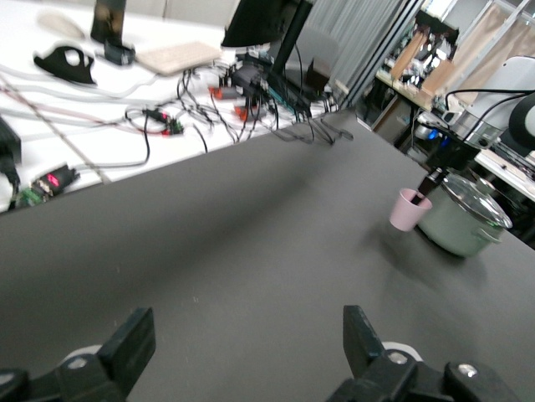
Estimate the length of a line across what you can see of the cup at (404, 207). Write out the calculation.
Physical size ≈ 7.2 cm
Edges: (396, 200), (419, 220)
Size in pixels = sqrt((419 - 396)^2 + (220 - 200)^2) = 30 px
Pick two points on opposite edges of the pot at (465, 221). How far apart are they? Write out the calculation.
Physical size ≈ 21.4 cm
Edges: (439, 245), (493, 188)
Size in pixels = sqrt((493 - 439)^2 + (245 - 188)^2) = 79 px
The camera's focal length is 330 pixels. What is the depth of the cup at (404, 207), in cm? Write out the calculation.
Depth = focal length * physical size / size in pixels = 330 * 7.2 / 30 = 79.2 cm
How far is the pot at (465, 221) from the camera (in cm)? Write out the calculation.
Depth = focal length * physical size / size in pixels = 330 * 21.4 / 79 = 89.4 cm
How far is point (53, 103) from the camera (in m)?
0.624
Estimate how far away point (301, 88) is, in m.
1.251
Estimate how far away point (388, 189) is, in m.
1.033
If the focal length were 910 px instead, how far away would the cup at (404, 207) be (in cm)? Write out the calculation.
Depth = focal length * physical size / size in pixels = 910 * 7.2 / 30 = 218.4 cm
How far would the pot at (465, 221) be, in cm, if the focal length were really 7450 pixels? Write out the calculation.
Depth = focal length * physical size / size in pixels = 7450 * 21.4 / 79 = 2018.1 cm
